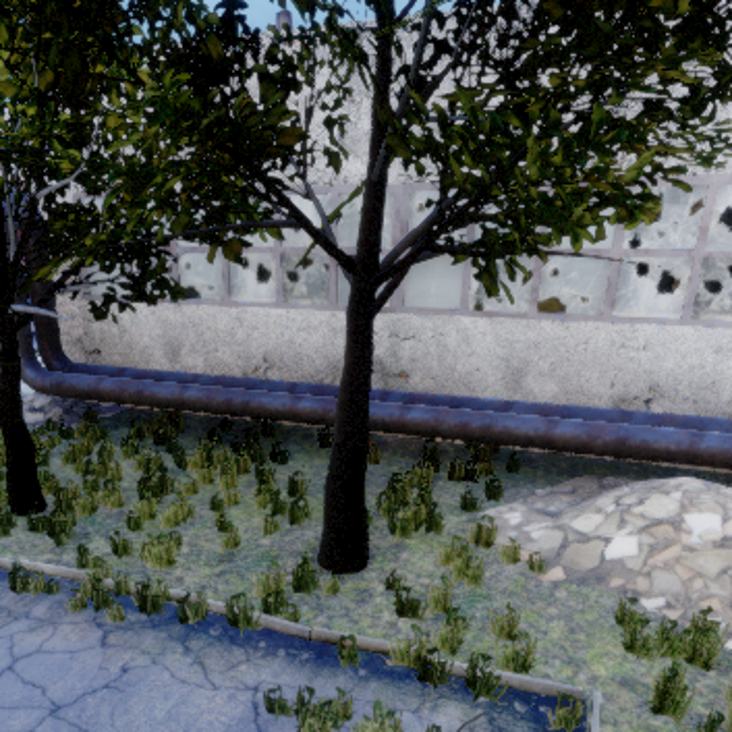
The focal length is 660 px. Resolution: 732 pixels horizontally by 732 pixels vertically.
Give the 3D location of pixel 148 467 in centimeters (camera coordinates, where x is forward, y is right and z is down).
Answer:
(1221, -420, 196)

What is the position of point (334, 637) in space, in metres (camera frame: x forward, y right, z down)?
(7.33, -0.36, 3.16)

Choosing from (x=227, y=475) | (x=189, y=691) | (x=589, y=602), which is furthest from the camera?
(x=227, y=475)

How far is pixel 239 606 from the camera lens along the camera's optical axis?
7.45 metres

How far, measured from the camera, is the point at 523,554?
32.0 ft

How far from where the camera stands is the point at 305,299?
115 ft

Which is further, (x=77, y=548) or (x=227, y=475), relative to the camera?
(x=227, y=475)

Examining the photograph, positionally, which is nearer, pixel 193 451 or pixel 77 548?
pixel 77 548

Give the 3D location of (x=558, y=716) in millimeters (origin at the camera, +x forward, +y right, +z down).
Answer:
(6228, 1857, 3395)

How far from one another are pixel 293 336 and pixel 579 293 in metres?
6.02

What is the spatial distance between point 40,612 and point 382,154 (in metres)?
6.86

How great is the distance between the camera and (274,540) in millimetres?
9860

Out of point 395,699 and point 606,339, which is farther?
point 606,339

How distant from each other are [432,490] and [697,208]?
101 ft

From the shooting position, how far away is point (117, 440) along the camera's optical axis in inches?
559

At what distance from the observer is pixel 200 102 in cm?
621

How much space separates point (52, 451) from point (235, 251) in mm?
8193

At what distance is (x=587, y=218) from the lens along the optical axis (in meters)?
5.83

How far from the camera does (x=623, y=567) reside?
914 centimetres

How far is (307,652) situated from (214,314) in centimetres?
1003

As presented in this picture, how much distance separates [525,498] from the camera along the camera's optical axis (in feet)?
38.9

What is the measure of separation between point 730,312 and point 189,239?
2264cm

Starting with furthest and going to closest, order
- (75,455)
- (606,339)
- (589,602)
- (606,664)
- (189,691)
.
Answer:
1. (606,339)
2. (75,455)
3. (589,602)
4. (606,664)
5. (189,691)
